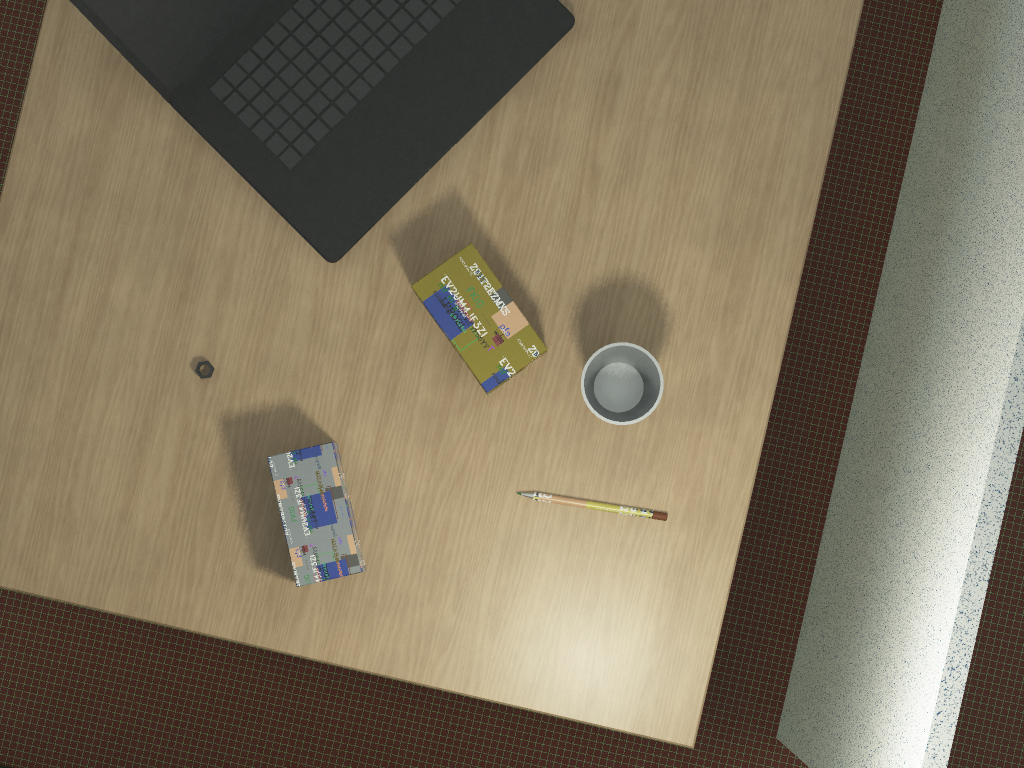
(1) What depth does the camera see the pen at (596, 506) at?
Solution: 2.82 metres.
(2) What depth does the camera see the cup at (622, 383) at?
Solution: 2.83 metres.
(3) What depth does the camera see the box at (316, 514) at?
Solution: 2.75 metres.
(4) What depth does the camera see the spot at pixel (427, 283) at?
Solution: 2.77 metres.
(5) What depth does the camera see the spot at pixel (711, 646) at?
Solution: 2.82 metres.
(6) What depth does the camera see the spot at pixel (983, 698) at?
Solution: 3.48 metres.
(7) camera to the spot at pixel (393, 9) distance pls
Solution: 2.83 metres.
